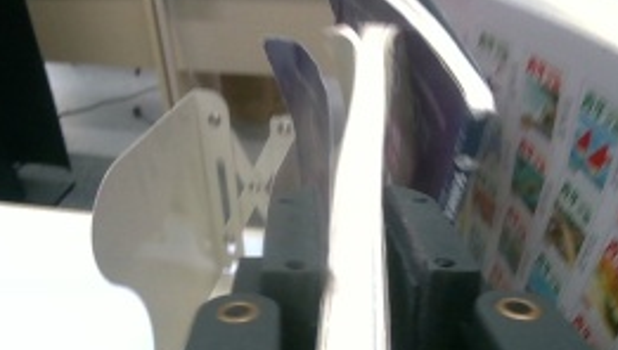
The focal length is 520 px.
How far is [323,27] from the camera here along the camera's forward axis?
1540 mm

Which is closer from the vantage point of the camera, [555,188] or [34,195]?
[555,188]

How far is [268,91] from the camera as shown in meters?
2.00

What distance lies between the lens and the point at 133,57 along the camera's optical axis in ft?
5.62

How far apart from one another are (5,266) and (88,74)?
2279 mm

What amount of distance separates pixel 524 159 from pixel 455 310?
0.17 m

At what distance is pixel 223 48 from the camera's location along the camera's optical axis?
1637 millimetres

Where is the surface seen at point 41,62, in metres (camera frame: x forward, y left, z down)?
(1.382, 0.720, -0.302)

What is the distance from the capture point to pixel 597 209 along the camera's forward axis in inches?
6.91

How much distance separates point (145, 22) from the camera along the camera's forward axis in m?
1.63

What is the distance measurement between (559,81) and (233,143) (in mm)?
239

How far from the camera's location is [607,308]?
16.9cm

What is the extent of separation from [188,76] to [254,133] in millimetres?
345

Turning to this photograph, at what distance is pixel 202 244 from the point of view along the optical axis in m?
0.40

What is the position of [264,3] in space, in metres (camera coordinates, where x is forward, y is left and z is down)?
(1.529, 0.133, -0.503)

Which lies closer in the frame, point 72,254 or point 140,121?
point 72,254

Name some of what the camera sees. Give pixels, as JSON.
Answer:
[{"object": "upright book", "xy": [358, 204]}]

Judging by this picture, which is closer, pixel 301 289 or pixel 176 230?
pixel 301 289
